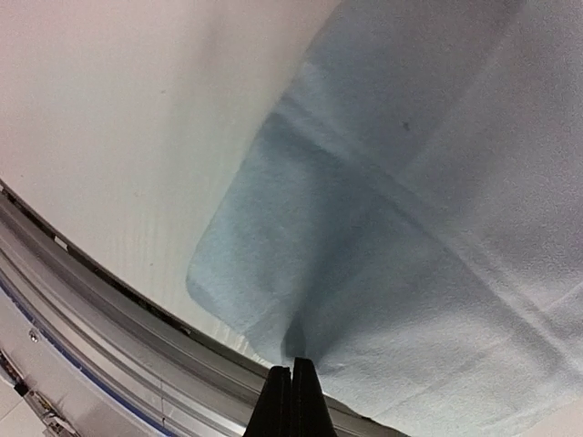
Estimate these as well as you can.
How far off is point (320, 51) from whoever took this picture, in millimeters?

~60mm

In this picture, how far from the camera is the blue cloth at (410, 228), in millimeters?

~68mm

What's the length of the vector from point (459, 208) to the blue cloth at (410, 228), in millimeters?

~12mm

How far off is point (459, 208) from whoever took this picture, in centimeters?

~6.2cm

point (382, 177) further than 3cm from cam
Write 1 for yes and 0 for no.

1

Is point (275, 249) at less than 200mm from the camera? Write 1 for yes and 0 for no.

1

